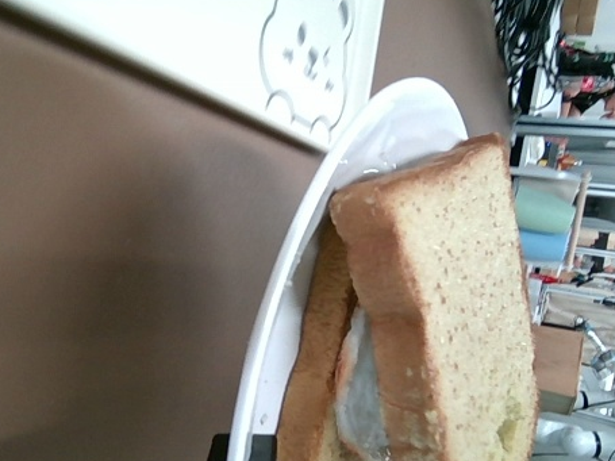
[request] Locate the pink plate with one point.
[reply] Not visible.
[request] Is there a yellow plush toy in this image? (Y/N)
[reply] N.
[request] Locate the plate and estimate the distance from the camera (centimetres).
[reply] x=287, y=329, 16.7 cm
